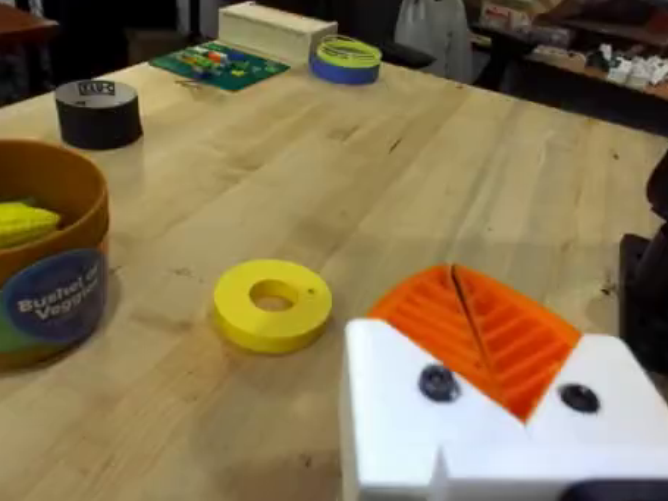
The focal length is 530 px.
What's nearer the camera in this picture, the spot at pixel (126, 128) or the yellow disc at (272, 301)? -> the yellow disc at (272, 301)
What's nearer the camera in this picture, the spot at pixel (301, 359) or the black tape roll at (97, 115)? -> the spot at pixel (301, 359)
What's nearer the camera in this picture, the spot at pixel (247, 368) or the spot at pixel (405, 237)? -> the spot at pixel (247, 368)
